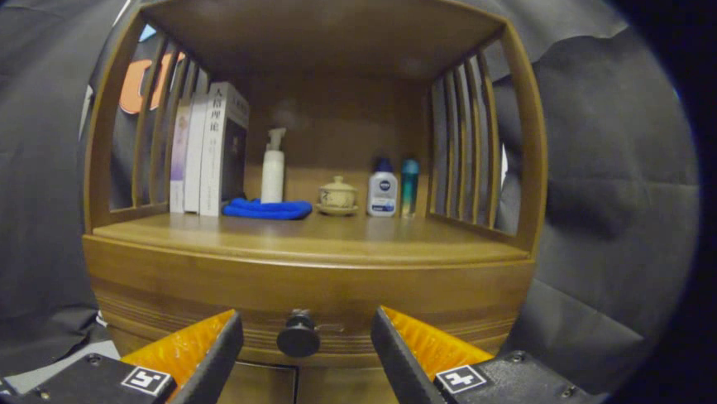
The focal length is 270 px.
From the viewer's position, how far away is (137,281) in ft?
0.640

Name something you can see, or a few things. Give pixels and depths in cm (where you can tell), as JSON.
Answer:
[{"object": "wooden cabinet", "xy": [522, 155]}, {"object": "small lidded ceramic pot", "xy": [338, 196], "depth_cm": 50.0}, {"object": "white spray bottle", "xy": [272, 168], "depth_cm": 50.8}, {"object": "slim teal bottle", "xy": [408, 186], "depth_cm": 58.3}, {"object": "countertop", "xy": [310, 235]}, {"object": "blue cloth", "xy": [267, 209], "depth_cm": 41.6}]

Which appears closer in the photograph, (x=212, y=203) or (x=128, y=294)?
(x=128, y=294)

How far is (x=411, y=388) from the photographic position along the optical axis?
3.05 inches

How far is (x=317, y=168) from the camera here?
56.4 cm

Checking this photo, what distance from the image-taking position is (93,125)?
0.175 metres

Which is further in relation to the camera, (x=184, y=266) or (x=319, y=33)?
(x=319, y=33)

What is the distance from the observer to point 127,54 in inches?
7.48

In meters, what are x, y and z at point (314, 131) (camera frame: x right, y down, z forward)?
(-0.091, -0.177, 0.557)

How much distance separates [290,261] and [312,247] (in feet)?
0.121

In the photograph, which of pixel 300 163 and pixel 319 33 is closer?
pixel 319 33

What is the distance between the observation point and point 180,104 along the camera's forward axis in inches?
14.34

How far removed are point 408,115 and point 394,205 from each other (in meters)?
0.243

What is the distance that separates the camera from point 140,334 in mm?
194

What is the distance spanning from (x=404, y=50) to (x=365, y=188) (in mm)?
344

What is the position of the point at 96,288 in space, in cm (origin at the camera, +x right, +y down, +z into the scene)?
(-30.6, 12.1, 18.1)

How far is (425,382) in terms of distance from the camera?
0.241 feet

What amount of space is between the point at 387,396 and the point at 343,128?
569 millimetres
